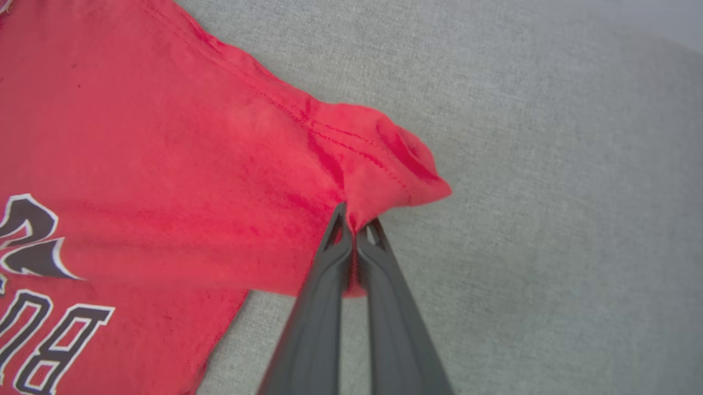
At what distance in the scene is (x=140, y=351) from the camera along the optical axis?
0.144m

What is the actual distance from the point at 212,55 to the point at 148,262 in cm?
13.0

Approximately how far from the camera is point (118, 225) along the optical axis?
5.93 inches

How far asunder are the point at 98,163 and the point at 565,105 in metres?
0.301

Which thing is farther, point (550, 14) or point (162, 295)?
point (550, 14)

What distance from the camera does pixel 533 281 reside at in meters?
0.156

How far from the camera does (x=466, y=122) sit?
0.552ft

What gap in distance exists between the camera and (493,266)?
0.156 metres

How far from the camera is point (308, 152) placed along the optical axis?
0.152m

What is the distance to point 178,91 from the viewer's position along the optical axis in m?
0.163

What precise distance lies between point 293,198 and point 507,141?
137 millimetres

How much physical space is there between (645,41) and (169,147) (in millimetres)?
356

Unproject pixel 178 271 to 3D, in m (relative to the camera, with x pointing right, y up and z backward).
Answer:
(-0.096, -0.043, -0.147)

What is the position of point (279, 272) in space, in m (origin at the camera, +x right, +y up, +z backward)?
(-0.040, -0.044, -0.149)

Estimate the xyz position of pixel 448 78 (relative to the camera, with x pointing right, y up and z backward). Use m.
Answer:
(0.064, 0.076, -0.174)

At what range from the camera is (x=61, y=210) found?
0.150m

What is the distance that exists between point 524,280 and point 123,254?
0.761 feet

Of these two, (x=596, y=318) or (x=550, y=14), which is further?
(x=550, y=14)

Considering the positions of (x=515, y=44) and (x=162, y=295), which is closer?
(x=162, y=295)

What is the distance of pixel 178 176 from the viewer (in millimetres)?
157

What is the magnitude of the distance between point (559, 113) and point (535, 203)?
65 millimetres
